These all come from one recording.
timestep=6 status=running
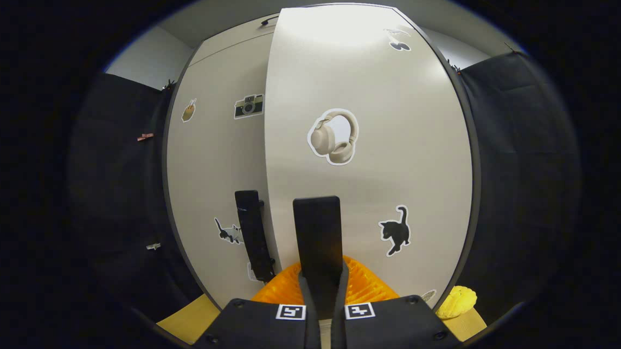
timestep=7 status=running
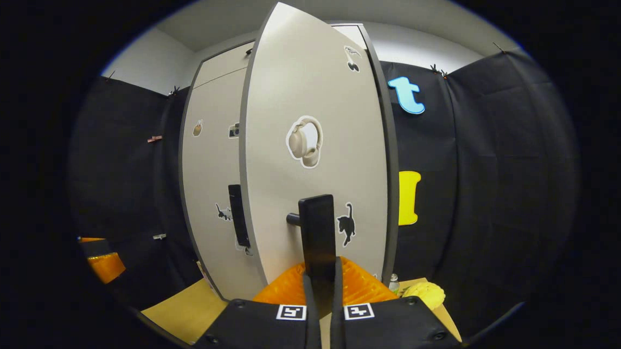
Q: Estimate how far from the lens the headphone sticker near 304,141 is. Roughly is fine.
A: 0.15 m.
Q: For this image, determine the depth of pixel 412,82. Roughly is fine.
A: 0.75 m.
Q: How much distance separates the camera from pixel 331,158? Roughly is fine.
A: 0.18 m.
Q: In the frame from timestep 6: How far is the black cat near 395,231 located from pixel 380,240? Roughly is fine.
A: 0.02 m.
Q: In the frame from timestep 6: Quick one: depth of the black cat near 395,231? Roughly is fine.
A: 0.17 m.
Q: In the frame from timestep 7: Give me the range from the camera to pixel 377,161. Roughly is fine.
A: 0.23 m.
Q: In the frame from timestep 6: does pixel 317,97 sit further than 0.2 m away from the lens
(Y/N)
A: N.
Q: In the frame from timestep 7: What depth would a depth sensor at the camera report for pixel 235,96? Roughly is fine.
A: 0.36 m.
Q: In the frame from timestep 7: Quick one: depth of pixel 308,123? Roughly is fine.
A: 0.16 m.
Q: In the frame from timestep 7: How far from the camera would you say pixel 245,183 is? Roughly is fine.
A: 0.12 m.
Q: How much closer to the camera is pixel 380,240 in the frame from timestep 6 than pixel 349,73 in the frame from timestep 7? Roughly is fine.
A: 0.04 m.
